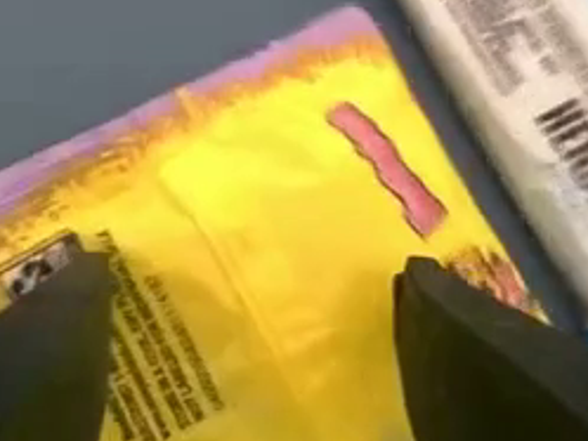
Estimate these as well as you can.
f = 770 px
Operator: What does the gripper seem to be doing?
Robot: Reaching for or picking up a yellow packet
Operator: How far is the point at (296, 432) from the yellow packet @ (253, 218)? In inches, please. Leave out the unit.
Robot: 1.2
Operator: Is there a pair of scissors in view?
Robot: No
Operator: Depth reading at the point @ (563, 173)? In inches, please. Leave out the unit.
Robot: 5.0
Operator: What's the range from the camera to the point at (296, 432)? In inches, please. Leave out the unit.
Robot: 4.4
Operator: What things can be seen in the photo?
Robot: A yellow packet, a whitish packet with a barcode, dark gripper fingers and a grey surface
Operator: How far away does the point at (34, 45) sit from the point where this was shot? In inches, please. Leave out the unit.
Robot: 4.5
